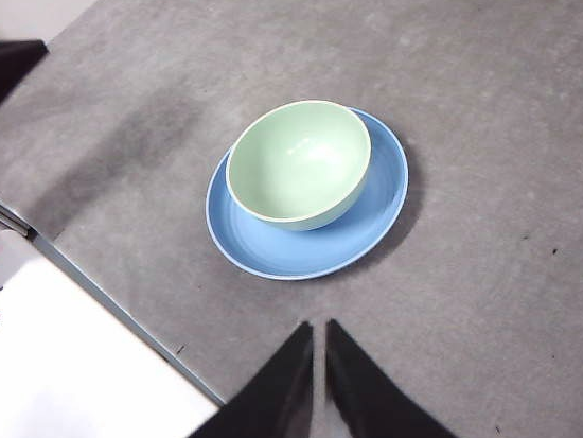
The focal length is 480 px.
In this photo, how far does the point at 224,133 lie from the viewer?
55.2 cm

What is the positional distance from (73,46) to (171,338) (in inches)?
20.05

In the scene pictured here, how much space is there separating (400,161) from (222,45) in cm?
32.5

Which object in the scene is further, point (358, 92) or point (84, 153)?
point (84, 153)

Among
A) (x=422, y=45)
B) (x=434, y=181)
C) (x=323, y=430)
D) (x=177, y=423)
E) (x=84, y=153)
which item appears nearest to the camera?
(x=323, y=430)

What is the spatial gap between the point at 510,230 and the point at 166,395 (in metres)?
0.321

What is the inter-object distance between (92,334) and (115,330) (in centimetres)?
2.2

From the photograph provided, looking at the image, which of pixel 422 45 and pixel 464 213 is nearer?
pixel 464 213

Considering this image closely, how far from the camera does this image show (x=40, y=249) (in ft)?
1.789

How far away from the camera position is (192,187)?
525 millimetres

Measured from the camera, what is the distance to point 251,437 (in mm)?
73

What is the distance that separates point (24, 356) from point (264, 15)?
1.599ft

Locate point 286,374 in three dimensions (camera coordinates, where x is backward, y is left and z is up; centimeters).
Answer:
(-9.2, 0.1, -3.0)

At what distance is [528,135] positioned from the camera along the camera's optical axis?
436 mm

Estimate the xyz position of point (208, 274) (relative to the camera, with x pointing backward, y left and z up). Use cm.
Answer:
(-46.2, 7.9, -5.3)

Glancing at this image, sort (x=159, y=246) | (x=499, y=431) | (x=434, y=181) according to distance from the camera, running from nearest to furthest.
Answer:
(x=499, y=431)
(x=434, y=181)
(x=159, y=246)

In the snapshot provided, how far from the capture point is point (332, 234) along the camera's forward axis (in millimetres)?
436

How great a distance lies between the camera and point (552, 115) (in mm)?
439

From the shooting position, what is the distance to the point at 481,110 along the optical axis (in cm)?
46.5

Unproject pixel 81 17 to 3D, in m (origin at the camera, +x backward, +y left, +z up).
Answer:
(-0.765, 0.325, 0.312)

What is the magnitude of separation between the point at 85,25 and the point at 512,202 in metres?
0.669

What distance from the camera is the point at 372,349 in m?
0.378

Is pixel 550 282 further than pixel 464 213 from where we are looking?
No
